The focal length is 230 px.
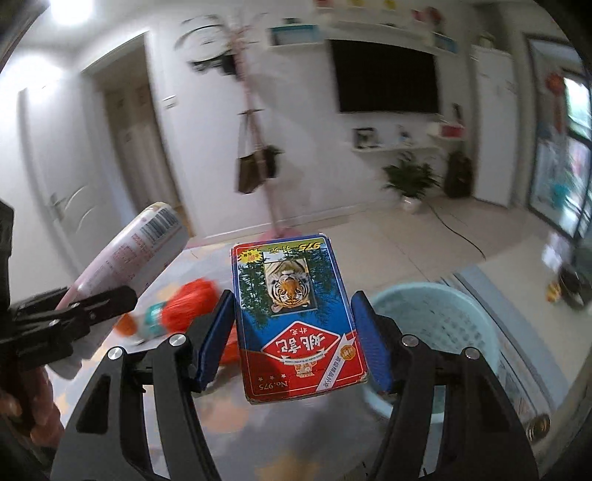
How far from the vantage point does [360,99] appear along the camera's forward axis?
1446 mm

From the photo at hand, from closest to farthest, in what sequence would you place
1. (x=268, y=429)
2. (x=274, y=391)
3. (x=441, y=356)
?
(x=441, y=356), (x=274, y=391), (x=268, y=429)

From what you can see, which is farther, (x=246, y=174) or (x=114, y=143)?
(x=114, y=143)

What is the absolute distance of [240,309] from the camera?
0.11 meters

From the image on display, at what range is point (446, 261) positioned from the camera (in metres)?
1.29

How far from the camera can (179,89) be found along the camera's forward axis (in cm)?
123.9

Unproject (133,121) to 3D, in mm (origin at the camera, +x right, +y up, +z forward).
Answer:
(-2164, 1584, 2152)

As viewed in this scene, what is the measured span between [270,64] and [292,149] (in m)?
0.71

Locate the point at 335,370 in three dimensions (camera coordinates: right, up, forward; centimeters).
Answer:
(1.9, -6.2, 9.4)

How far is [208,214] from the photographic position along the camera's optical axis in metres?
1.80

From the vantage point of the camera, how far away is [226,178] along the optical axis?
5.471ft

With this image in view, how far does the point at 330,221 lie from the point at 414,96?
1363mm

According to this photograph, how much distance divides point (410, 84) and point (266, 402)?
213.6cm

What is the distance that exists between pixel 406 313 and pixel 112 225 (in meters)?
2.17

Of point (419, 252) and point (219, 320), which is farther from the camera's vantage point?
point (419, 252)

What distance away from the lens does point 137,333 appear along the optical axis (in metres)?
0.26

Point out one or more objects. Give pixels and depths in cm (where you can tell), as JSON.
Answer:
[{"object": "coat stand", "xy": [259, 147], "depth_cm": 137.0}, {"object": "basket", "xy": [437, 322], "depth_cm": 37.8}, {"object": "potted plant", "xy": [407, 181], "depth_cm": 165.4}, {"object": "pink bottle", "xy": [129, 259]}]

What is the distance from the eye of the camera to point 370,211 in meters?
1.99
